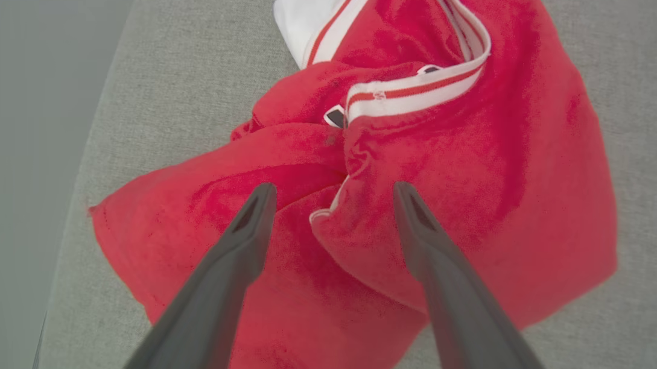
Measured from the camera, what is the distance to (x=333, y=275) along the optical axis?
132 mm

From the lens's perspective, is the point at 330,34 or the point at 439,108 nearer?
the point at 439,108

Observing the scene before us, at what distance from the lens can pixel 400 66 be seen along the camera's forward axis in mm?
142

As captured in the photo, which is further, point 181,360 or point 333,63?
point 333,63

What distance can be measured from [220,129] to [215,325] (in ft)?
0.50

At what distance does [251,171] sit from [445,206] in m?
0.10

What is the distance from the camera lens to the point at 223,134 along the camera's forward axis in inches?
7.57

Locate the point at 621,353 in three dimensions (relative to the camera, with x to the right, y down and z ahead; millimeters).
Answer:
(158, 92, 145)

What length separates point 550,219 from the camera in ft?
0.43

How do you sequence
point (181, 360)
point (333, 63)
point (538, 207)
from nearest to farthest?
point (181, 360), point (538, 207), point (333, 63)

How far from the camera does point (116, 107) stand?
218 millimetres

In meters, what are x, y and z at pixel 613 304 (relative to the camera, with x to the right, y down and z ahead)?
(0.155, 0.066, 0.148)

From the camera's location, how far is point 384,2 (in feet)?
0.52

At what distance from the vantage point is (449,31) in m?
0.14

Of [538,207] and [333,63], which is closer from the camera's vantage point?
[538,207]

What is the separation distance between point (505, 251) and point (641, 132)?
12.5cm

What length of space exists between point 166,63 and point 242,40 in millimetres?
61

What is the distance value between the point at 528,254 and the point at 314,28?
16.5cm

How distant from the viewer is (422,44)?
15.0cm

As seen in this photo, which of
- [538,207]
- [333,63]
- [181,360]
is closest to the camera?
[181,360]

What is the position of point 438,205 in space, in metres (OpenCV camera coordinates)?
(0.049, 0.009, 0.130)

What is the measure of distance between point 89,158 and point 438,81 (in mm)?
240

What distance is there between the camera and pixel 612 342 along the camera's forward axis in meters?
0.15
